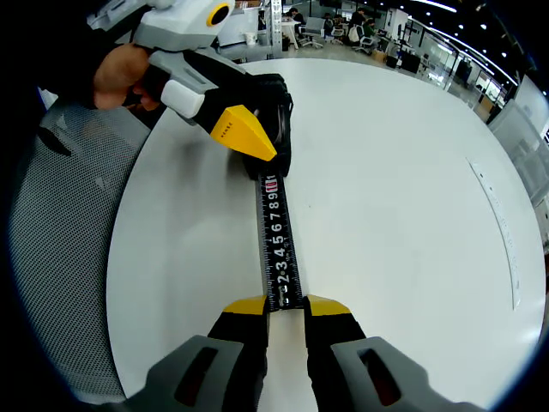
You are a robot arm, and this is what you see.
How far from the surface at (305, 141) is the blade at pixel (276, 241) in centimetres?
12.8

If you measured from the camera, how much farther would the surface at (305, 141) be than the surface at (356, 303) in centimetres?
8.1

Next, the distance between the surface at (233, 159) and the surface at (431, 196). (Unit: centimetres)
23.8

